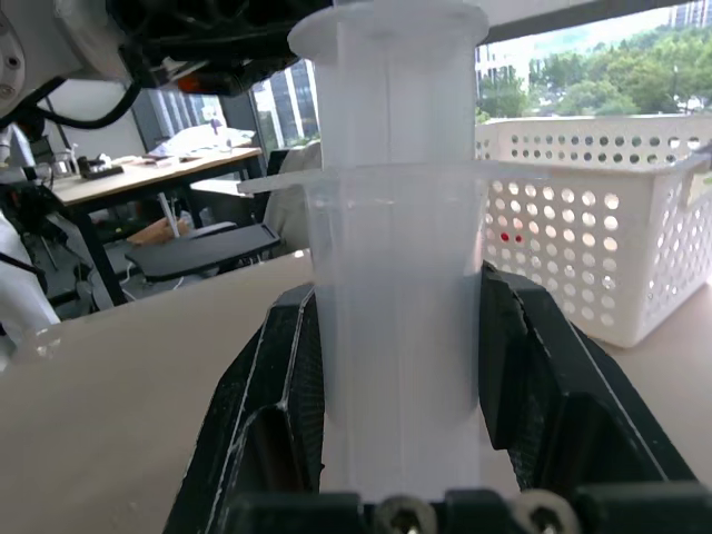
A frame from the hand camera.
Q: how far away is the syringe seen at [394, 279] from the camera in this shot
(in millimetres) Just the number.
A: 80
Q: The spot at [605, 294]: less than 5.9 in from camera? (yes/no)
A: no
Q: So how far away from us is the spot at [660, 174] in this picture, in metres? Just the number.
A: 0.25
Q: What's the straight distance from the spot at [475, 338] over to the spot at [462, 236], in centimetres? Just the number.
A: 2
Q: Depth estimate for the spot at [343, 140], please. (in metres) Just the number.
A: 0.08
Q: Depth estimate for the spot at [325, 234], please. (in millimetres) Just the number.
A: 82
